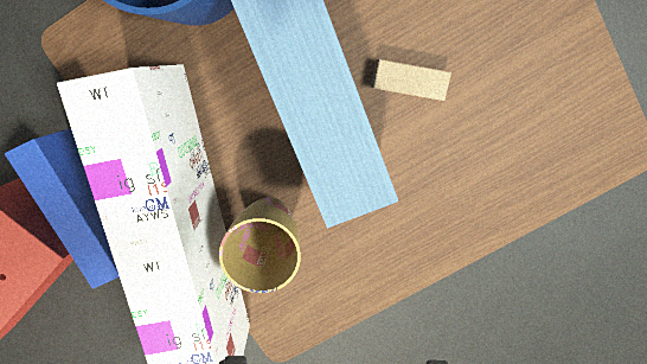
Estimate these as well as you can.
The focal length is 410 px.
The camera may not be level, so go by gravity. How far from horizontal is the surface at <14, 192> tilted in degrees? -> 90
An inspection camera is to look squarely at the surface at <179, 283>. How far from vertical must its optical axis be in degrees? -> 0
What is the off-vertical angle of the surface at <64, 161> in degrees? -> 0
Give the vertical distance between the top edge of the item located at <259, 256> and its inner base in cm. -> 7.3
